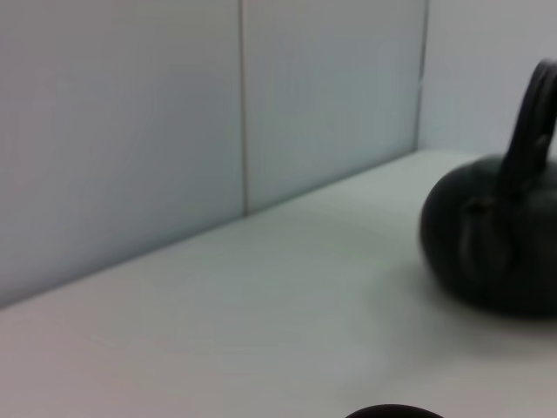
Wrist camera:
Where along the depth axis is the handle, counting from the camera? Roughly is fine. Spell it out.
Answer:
thirty-one centimetres
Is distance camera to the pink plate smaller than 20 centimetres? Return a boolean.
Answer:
not found
